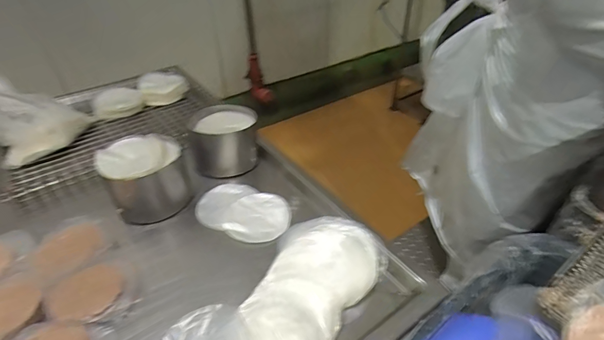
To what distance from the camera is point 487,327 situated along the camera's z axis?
0.980ft

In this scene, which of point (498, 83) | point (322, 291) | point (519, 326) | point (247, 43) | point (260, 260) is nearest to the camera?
point (519, 326)

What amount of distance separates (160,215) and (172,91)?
1.632ft

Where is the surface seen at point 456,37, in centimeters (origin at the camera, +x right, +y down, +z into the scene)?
(34.0, -29.0, 76.8)

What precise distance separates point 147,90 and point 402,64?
87.23 inches

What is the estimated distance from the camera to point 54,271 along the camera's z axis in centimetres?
53.9

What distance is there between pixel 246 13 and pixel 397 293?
94.74 inches

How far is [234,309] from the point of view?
508mm

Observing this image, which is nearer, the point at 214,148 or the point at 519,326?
the point at 519,326

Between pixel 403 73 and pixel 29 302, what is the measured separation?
2.693 metres

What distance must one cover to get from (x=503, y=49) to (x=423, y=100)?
210mm

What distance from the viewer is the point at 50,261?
54.8cm

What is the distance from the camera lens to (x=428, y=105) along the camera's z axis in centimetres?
86.6

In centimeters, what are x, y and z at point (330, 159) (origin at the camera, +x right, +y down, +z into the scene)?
(18.2, -6.5, 226.6)

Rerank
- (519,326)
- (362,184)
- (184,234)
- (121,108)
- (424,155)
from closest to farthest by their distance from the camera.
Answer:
(519,326)
(184,234)
(121,108)
(424,155)
(362,184)

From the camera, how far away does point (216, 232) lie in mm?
630

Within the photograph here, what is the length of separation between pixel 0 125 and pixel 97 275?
0.497 m

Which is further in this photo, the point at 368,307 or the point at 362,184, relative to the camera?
the point at 362,184

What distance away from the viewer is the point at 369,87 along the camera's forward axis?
278.0 centimetres

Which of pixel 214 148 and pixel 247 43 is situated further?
pixel 247 43

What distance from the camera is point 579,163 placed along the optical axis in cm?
70.3

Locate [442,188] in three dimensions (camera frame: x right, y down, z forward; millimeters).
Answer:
(426, 55, 1062)

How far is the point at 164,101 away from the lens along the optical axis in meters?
1.025
